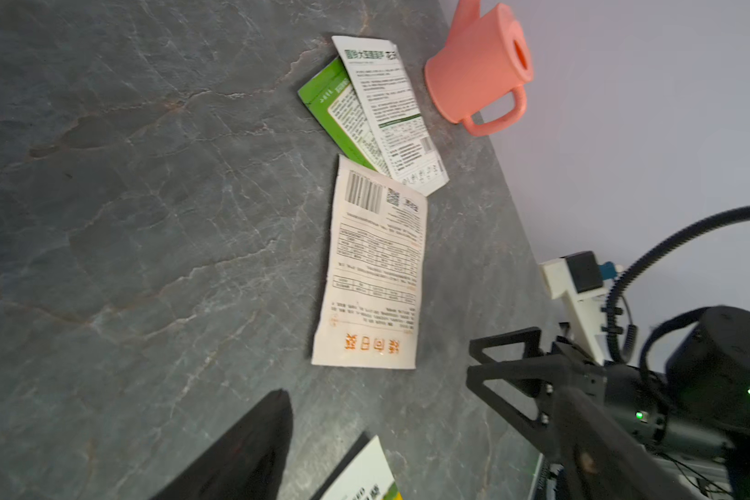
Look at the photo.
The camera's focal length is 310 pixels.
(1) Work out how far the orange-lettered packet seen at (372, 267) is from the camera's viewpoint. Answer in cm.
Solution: 28.6 cm.
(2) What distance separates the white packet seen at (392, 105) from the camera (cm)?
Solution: 35.1 cm.
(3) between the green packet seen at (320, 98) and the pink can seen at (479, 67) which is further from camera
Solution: The pink can.
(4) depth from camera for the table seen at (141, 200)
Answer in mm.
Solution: 174 mm.
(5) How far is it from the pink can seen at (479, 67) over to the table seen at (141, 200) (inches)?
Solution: 14.4 in.
